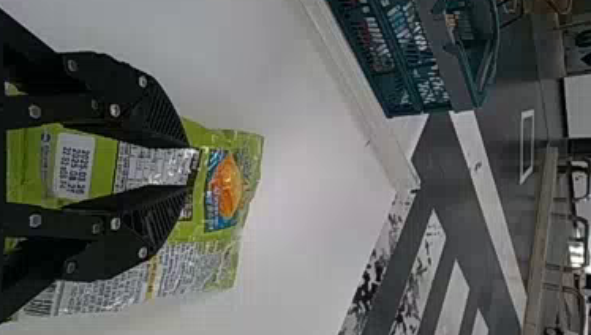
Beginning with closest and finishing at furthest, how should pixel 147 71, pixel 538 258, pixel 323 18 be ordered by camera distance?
1. pixel 147 71
2. pixel 323 18
3. pixel 538 258

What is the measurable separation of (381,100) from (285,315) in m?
0.382

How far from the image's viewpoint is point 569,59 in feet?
25.905

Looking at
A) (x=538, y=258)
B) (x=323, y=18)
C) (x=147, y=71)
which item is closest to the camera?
(x=147, y=71)

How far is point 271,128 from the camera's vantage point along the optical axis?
0.428m

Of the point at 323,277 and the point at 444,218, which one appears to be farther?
the point at 444,218

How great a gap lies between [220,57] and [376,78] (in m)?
0.296

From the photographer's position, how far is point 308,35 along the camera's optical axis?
47.6 centimetres

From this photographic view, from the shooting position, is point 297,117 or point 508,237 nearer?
point 297,117

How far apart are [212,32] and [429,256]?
8.771ft

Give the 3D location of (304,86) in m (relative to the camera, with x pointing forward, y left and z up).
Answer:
(0.472, -0.012, 0.112)

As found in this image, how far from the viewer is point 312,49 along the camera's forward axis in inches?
19.00

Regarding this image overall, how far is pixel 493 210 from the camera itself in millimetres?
4033

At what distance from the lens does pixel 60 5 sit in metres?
0.265

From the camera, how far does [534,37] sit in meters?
6.111

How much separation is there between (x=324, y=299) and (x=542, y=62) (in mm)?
8108

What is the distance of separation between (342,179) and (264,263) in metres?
0.190

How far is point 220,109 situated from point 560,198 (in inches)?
333.93

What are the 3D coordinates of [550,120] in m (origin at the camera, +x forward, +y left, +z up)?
(7.472, -5.579, 1.024)

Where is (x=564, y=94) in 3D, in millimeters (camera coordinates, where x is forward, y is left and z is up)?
(8404, -6630, 1814)

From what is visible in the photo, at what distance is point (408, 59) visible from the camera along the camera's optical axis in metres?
0.519

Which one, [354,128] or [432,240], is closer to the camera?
[354,128]

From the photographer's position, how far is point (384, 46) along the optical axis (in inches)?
20.54
